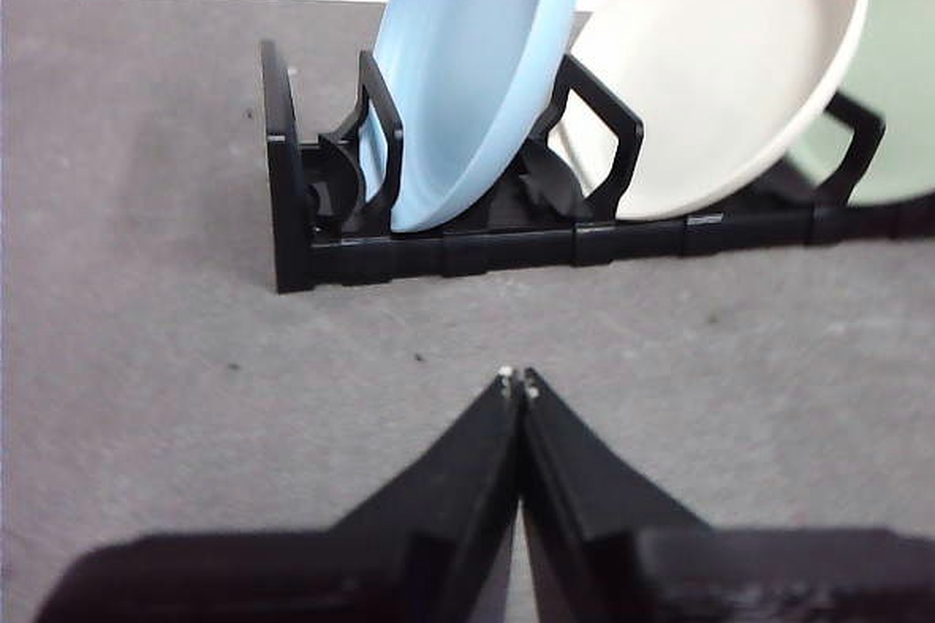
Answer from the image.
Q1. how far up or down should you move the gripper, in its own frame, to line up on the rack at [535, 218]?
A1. Down 5.0 centimetres.

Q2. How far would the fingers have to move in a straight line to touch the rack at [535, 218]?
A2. About 26.2 centimetres.

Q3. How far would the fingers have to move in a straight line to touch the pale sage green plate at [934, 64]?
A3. About 43.6 centimetres.

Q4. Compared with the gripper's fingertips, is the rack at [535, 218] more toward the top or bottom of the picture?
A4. Top.

